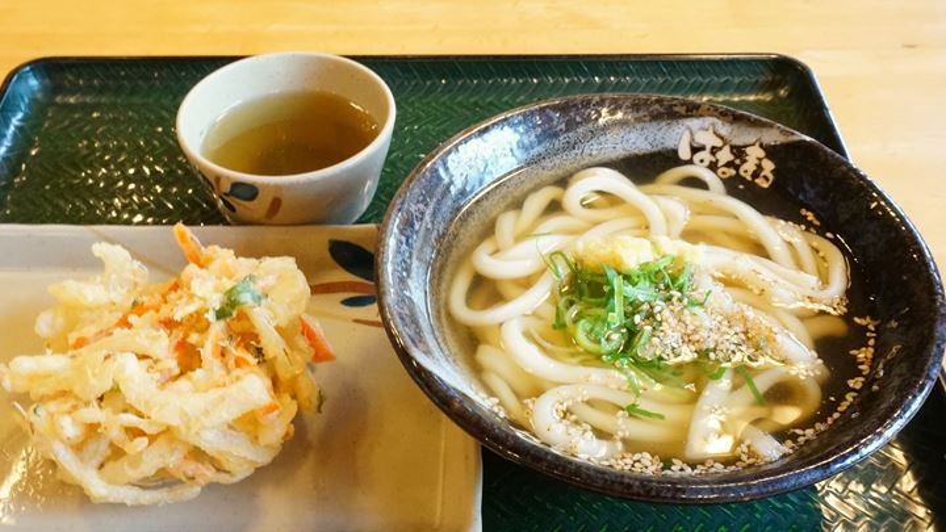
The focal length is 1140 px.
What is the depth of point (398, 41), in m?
0.623
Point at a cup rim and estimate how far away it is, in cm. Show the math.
Pixel: (301, 175)
Edges: (175, 130), (396, 114)
Span in pixels = √((396 − 175)² + (130 − 114)²) = 222 px
Actual span ≈ 8.9 cm
Distance = focal length × actual span / span in pixels = 1140 × 8.9 / 222 = 45.7 cm
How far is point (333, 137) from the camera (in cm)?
50.1
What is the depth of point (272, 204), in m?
0.457
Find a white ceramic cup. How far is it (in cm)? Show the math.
Pixel: (305, 187)
Edges: (179, 118), (384, 155)
Span in pixels = √((384 − 179)² + (155 − 118)²) = 208 px
Actual span ≈ 8.7 cm
Distance = focal length × actual span / span in pixels = 1140 × 8.7 / 208 = 47.7 cm
